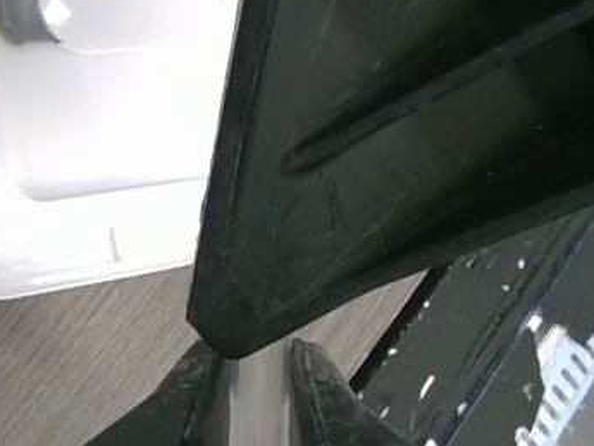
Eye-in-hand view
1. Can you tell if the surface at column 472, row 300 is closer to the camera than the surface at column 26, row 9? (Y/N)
N
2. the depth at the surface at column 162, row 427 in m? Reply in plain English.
It's 0.091 m away.
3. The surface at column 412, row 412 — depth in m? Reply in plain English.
0.382 m from the camera.
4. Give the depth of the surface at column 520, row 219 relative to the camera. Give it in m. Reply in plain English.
0.104 m.
